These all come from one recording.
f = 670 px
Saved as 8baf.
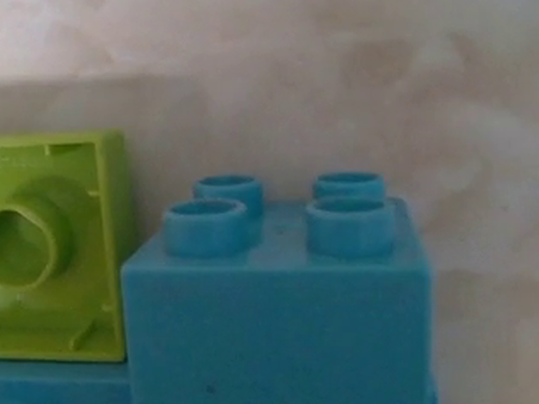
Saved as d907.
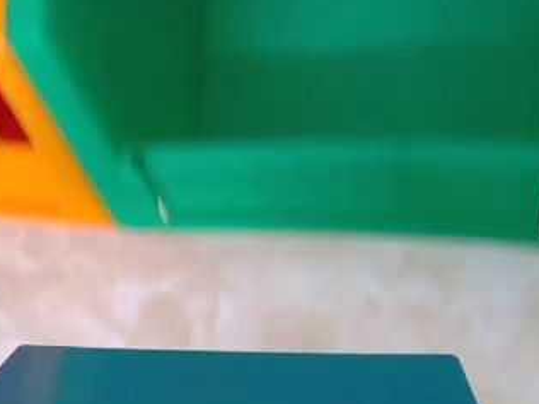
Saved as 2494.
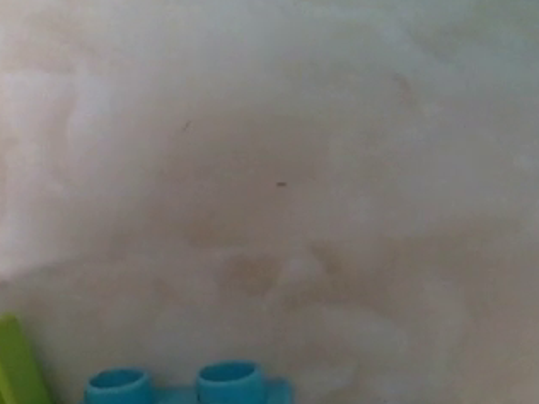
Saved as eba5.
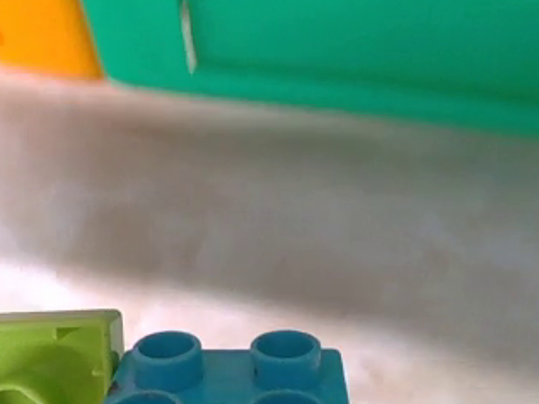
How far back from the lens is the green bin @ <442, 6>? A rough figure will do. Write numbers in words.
Nine centimetres.
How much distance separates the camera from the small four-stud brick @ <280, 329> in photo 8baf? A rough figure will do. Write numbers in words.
Seven centimetres.
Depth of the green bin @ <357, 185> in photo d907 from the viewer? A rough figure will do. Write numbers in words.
Fifteen centimetres.
